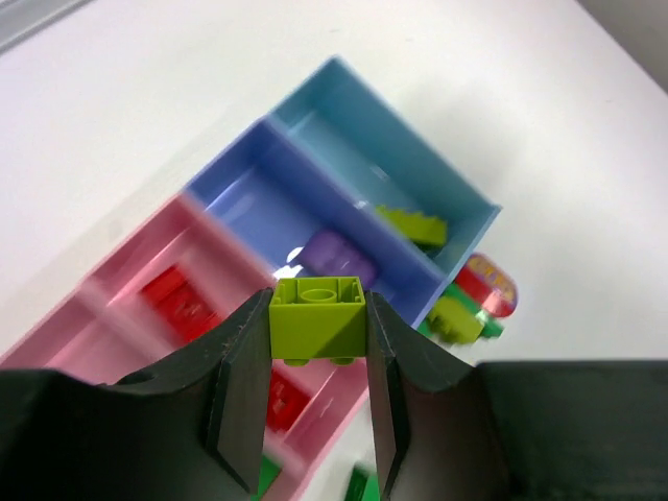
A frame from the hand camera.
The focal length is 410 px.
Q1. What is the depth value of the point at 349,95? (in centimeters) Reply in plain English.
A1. The distance from the camera to the point at 349,95 is 31.9 cm.

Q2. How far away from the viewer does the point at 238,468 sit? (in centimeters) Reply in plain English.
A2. From the lens, the point at 238,468 is about 9.4 cm away.

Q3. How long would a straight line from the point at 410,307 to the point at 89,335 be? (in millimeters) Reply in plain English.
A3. The straight-line distance between the point at 410,307 and the point at 89,335 is 219 mm.

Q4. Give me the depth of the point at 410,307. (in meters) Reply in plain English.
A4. From where the picture was taken, the point at 410,307 is about 0.287 m away.

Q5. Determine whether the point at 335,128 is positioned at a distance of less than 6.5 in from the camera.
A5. no

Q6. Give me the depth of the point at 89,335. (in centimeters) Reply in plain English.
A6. The point at 89,335 has a depth from the camera of 27.2 cm.

